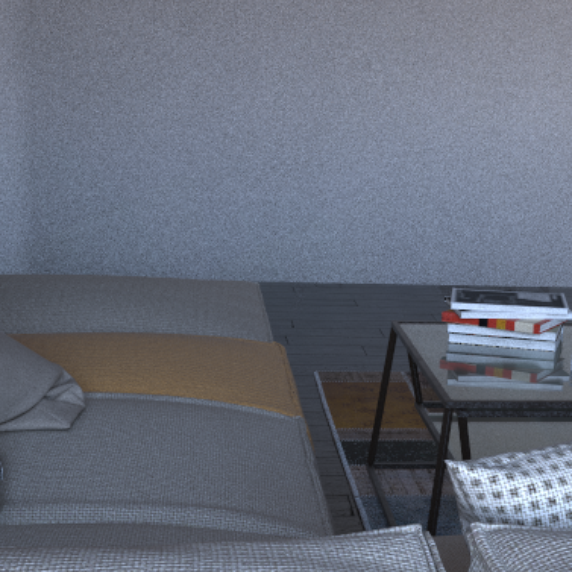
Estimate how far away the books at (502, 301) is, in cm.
312.3
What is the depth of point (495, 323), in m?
3.10
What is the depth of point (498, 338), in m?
3.13
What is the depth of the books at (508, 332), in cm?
313.9
